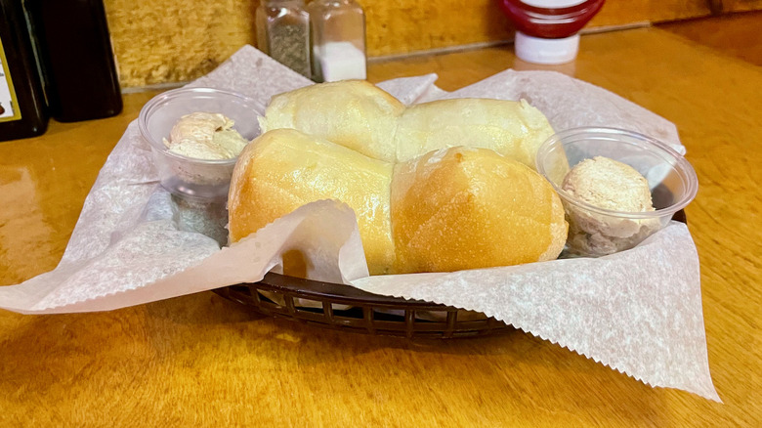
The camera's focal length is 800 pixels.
So which is further, the scoop of butter at x=608, y=196 or the spot at x=567, y=311? -> scoop of butter at x=608, y=196
Which has the lower depth value, the spot at x=69, y=102 or the brown woven plastic basket at x=362, y=309? -> brown woven plastic basket at x=362, y=309
how far away is the spot at x=117, y=344 from the camera in this shot
Report lengths in centimetres. A rough figure will do. -> 34
What is the distance between the golden brown bread roll at x=404, y=202 and the spot at x=237, y=262, measured point to point (centimetres)? A rough figure will do. -> 7
How far is the spot at x=237, y=262 from me, looking through this camera (centimetres)? A rough figure will do. -> 30
depth of the golden brown bread roll at x=404, y=202
Report lengths in centimetres. A rough figure will do. -> 33
How much is the distance from the scoop of butter at x=608, y=196 to the brown woven plastic basket at x=362, y=309 (centimetres)? A rough figure will do. -> 12
